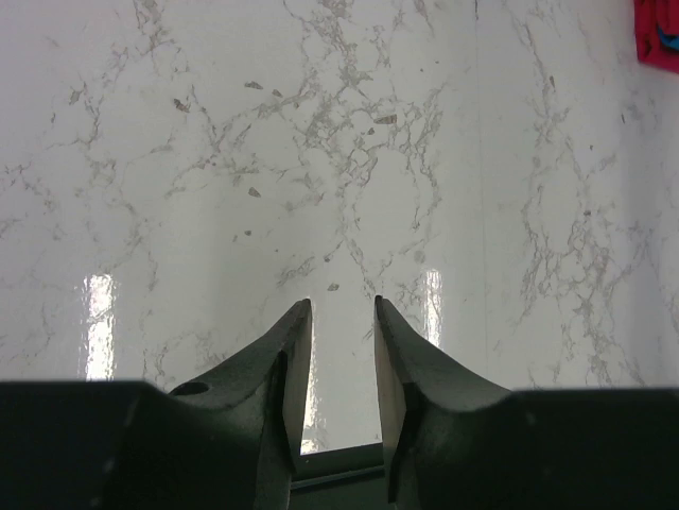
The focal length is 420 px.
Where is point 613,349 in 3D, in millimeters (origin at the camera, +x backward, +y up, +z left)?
(-497, -112, -325)

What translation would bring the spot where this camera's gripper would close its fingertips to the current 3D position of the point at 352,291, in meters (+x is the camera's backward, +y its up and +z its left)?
(-0.221, -0.013, -0.008)

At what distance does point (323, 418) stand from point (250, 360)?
287mm

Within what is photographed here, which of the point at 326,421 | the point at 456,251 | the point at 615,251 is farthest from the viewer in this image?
the point at 615,251

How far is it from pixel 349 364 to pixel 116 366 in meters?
0.183

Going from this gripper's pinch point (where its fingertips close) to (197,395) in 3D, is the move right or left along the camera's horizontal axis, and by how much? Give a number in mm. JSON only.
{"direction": "left", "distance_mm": 22}

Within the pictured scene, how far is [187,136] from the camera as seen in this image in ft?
1.066

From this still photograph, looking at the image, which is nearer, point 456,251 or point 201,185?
point 201,185

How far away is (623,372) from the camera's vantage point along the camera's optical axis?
0.501 meters

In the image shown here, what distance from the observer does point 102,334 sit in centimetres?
29.4

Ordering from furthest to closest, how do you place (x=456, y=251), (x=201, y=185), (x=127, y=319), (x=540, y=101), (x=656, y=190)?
(x=656, y=190) → (x=540, y=101) → (x=456, y=251) → (x=201, y=185) → (x=127, y=319)

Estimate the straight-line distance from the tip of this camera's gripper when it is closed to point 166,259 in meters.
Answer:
0.212

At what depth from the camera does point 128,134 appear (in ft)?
1.013

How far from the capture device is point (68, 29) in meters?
0.298

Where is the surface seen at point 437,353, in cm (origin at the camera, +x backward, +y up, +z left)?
(-9.4, -2.2, -2.1)

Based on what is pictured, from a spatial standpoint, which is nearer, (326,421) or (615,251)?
(326,421)

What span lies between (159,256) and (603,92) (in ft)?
1.820

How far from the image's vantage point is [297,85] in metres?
0.364

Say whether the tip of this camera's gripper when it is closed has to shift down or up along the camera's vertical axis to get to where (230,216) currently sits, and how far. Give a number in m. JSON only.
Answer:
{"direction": "up", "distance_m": 0.051}

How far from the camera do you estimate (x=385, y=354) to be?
104mm

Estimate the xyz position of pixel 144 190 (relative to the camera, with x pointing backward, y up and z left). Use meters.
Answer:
(-0.310, 0.049, 0.151)

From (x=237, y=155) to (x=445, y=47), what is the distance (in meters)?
0.252

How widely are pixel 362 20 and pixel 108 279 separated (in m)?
0.320

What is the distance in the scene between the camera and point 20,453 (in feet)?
0.102

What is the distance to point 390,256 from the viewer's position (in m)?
0.388

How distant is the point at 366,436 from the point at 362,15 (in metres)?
0.390

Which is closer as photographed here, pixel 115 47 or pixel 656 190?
pixel 115 47
